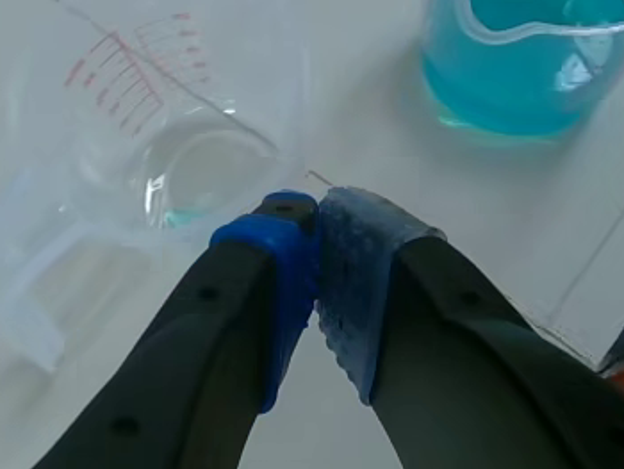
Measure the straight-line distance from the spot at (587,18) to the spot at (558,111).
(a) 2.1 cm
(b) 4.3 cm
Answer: b
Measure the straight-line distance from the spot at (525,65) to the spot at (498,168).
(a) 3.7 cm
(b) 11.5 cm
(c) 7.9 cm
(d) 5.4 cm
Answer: d
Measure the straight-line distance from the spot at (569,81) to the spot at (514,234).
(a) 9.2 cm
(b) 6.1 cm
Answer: b
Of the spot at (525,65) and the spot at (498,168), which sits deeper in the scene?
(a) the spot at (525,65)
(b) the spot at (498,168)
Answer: b
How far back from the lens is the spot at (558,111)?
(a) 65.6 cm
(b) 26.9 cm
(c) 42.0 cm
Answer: b
